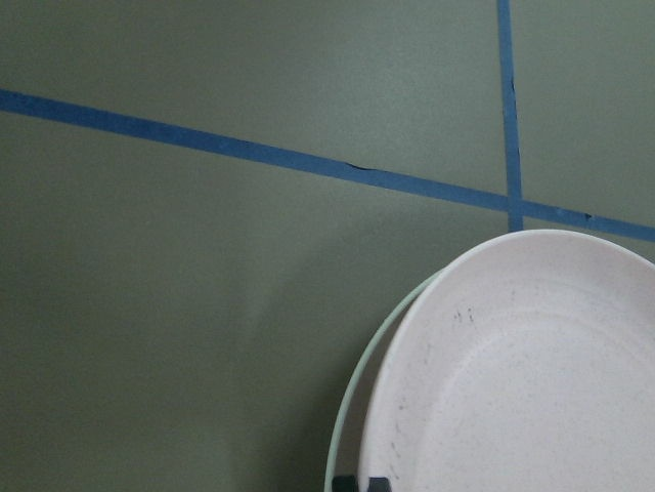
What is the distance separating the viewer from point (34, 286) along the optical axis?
0.622 feet

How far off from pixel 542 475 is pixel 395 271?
11.1cm

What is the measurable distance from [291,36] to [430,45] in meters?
0.086

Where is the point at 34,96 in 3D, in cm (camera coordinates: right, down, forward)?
(-12.9, -6.7, 20.9)

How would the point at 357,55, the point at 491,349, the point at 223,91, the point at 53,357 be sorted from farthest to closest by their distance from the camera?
the point at 357,55 > the point at 223,91 > the point at 491,349 > the point at 53,357

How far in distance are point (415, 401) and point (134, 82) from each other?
19.1 cm

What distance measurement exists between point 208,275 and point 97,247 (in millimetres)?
47

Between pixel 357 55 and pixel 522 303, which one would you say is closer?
pixel 522 303

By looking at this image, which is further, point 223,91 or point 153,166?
point 223,91

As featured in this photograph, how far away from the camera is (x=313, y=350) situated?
216 mm

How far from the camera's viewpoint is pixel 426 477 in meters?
0.187

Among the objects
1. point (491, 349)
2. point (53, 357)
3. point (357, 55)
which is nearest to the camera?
point (53, 357)

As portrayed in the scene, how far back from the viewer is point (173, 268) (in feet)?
0.681

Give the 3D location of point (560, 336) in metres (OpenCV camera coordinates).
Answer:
(0.113, 0.043, 0.231)

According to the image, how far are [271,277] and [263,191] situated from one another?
0.139 ft

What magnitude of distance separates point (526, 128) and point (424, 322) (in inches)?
6.39

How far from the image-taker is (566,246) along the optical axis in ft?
0.718

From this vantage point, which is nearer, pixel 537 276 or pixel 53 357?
pixel 53 357

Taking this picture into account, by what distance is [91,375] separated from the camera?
0.187 m

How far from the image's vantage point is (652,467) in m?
0.230

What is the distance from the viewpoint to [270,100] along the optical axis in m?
0.246

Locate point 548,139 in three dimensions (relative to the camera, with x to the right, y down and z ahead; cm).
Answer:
(13.4, -6.6, 29.0)

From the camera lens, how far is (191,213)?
0.216m
